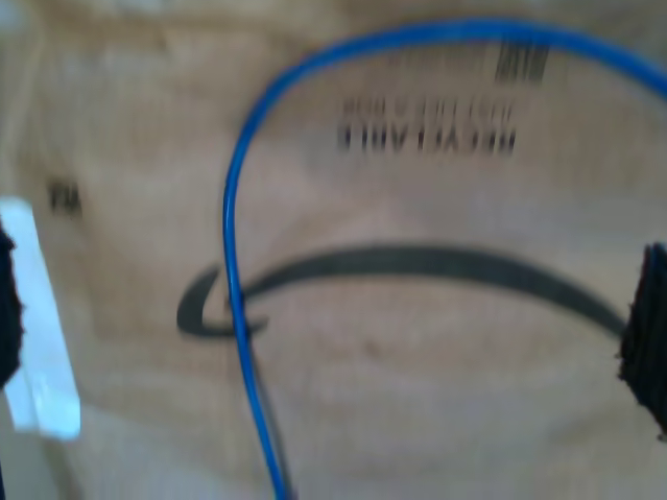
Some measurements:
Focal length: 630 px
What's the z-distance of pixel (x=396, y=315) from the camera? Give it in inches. 14.0in
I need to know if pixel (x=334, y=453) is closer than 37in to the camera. yes
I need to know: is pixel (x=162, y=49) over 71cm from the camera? no
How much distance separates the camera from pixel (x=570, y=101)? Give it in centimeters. 30.4cm
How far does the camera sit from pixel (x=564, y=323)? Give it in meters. 0.350m
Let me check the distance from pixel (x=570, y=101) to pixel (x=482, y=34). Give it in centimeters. 5.4cm
